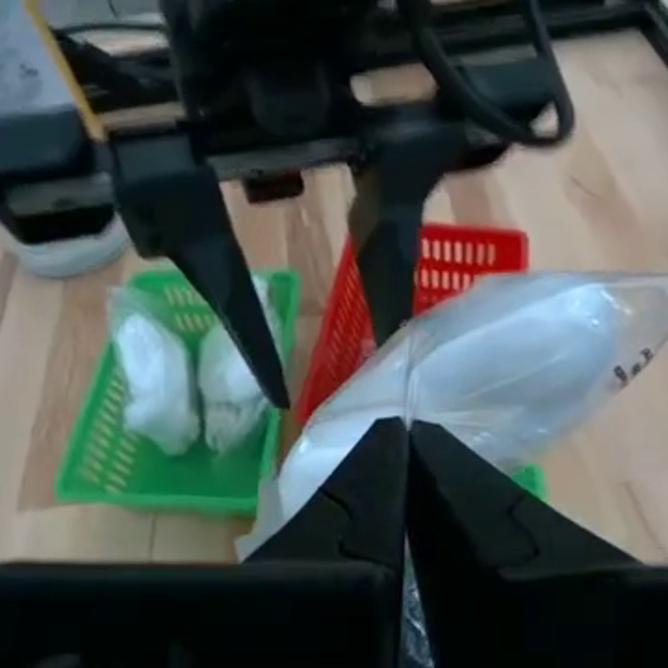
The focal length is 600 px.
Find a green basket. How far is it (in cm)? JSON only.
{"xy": [117, 472], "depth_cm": 35.6}
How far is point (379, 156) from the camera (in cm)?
18.4
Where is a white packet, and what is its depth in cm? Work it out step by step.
Location: (151, 349)
Edge pixels: (143, 293), (166, 453)
Apparent size = sqrt((166 - 143)**2 + (453 - 293)**2) = 162 px
Real size ~ 9.6 cm
Distance = focal length * real size / apparent size = 600 * 9.6 / 162 = 35.6 cm
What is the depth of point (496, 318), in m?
0.14
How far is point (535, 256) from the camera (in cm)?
43.8
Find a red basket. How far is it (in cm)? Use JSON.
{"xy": [464, 251], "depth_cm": 39.5}
